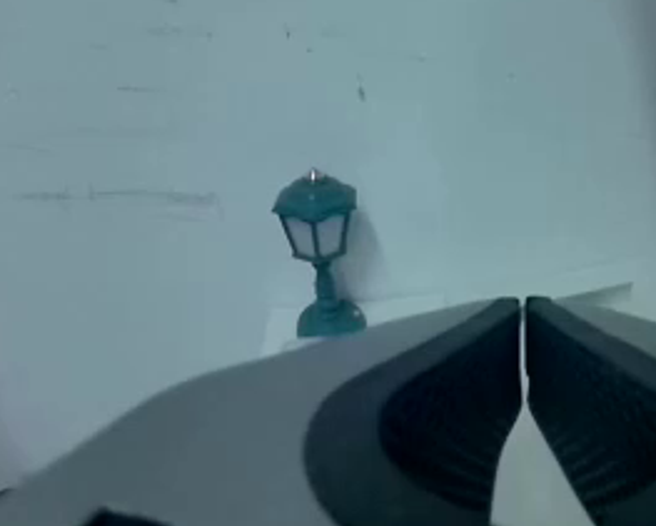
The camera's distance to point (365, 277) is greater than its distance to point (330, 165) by 0.07 meters.
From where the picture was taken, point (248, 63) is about 0.38 meters away.
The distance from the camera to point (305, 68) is 0.37 meters.
